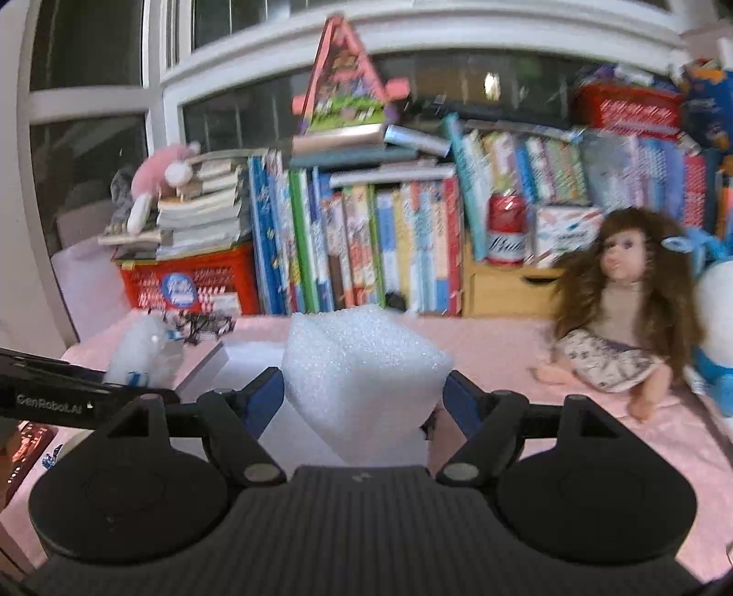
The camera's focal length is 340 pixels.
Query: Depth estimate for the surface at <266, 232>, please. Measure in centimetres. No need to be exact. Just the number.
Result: 57
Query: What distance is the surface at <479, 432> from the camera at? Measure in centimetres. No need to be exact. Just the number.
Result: 7
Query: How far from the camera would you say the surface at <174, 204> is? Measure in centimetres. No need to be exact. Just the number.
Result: 55
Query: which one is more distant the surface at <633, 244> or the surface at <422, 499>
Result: surface at <633, 244>
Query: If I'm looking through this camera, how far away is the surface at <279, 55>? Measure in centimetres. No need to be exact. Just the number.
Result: 62
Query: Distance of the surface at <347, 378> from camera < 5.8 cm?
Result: no
